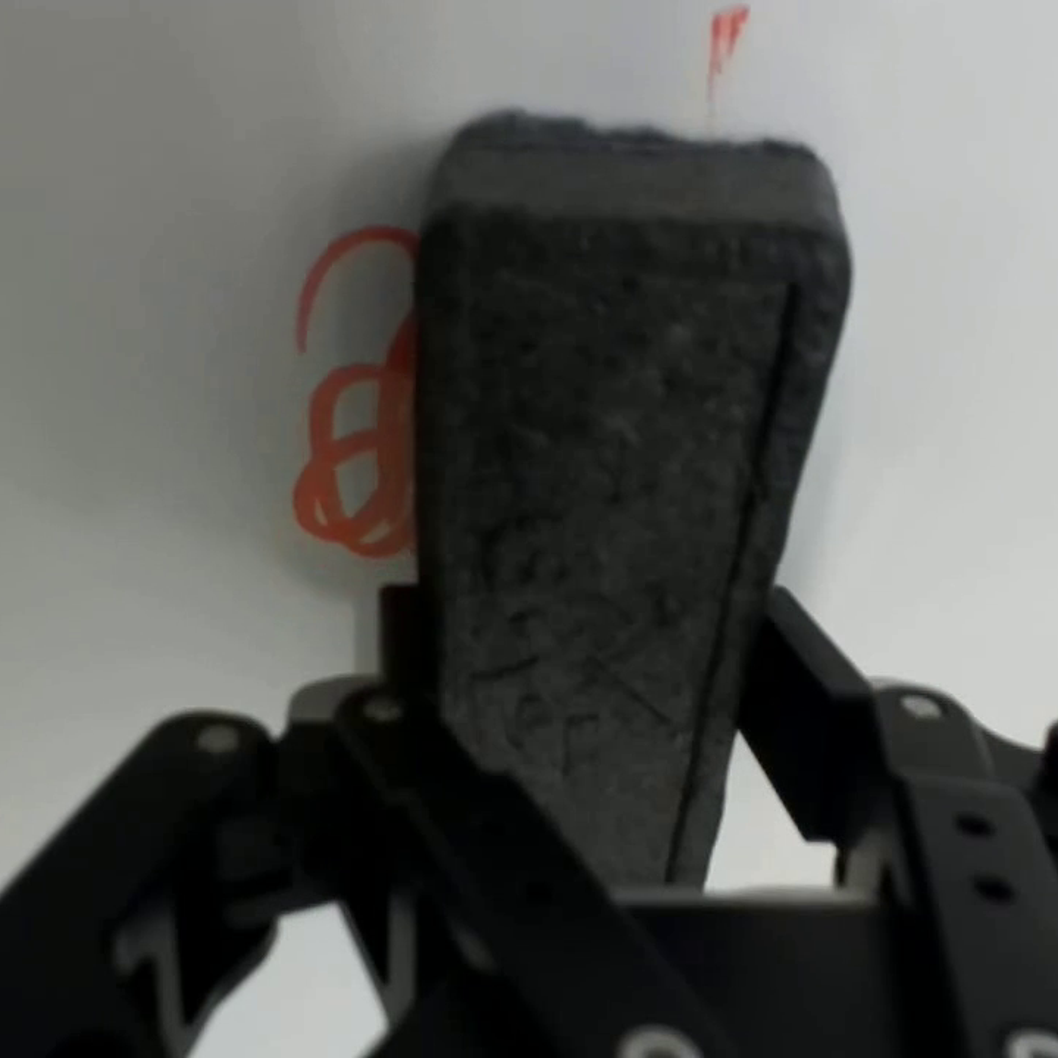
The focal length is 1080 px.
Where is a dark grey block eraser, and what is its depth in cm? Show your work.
Position in the image: (610, 440)
Edge pixels: (414, 466), (787, 530)
Size in the image = √((787 - 414)² + (530 - 466)²) = 378 px
True size ≈ 4.8 cm
Depth = focal length × true size / size in the image = 1080 × 4.8 / 378 = 13.7 cm
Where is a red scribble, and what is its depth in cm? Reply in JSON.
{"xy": [357, 470], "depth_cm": 16.6}
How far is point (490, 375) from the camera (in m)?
0.132
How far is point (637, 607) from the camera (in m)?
0.144
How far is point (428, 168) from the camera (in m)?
0.144
